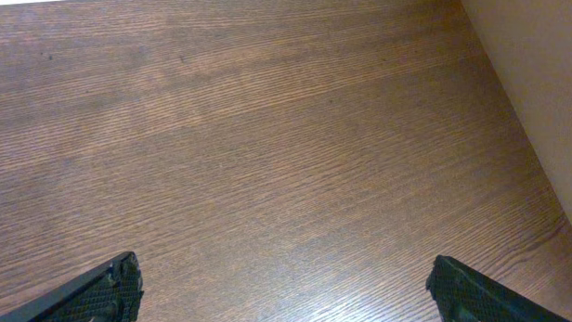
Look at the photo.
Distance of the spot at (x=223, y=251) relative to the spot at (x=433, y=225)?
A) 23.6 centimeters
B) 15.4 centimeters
A) 23.6 centimeters
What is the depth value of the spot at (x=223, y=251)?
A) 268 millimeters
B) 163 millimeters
A) 268 millimeters
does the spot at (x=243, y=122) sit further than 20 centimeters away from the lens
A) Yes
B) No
A) Yes
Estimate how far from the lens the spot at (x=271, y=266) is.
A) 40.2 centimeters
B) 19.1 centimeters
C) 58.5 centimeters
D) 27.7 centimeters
D) 27.7 centimeters
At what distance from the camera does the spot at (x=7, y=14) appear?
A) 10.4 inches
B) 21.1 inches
A) 10.4 inches
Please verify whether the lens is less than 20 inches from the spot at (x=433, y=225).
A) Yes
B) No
A) Yes
